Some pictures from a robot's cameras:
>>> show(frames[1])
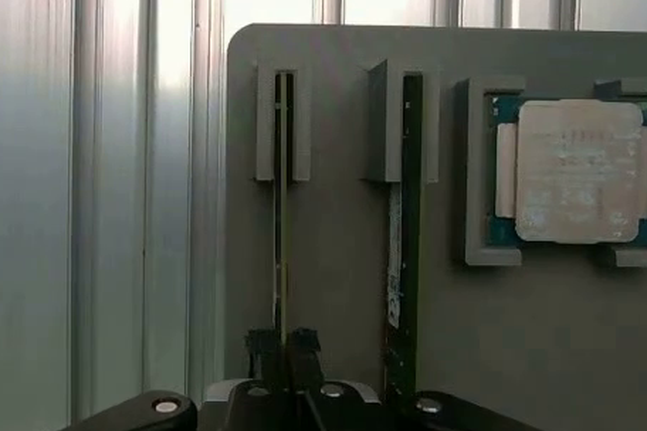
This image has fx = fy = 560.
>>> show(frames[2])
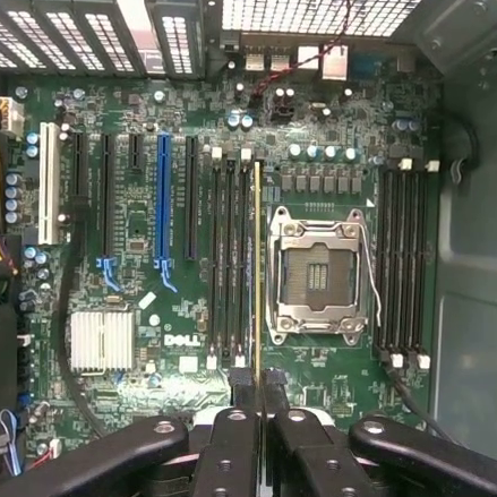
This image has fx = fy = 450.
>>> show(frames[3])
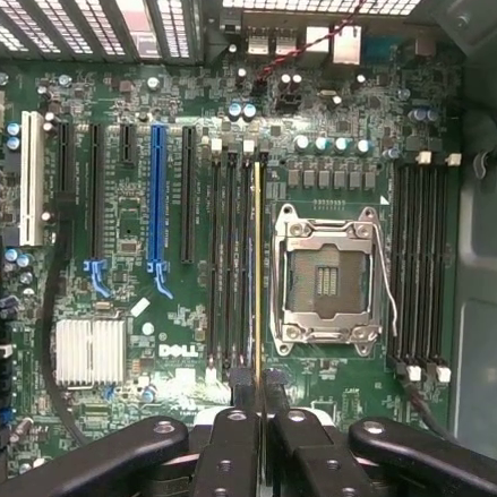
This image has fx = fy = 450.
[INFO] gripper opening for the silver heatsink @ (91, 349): 47 millimetres
